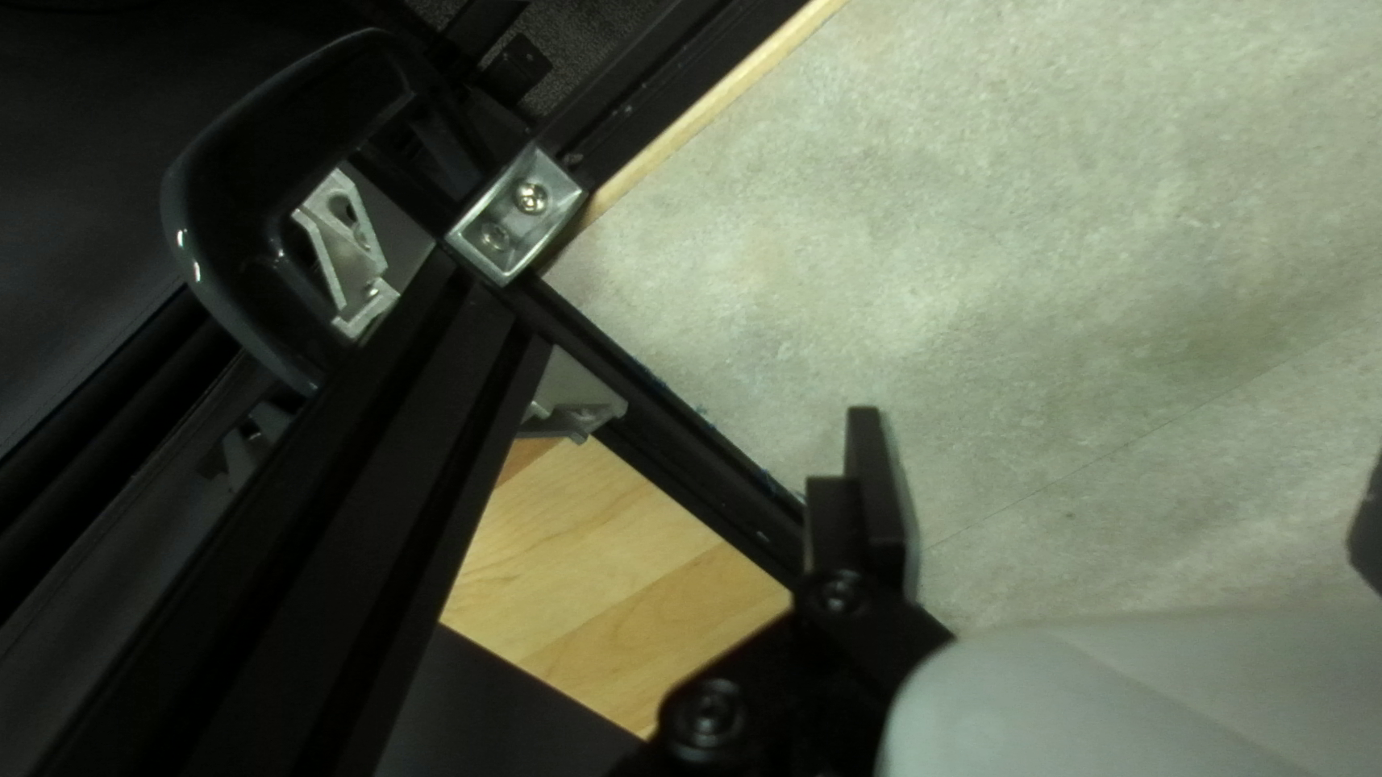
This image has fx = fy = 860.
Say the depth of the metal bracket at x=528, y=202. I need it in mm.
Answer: 229
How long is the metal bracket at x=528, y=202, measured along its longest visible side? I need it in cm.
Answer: 3.4
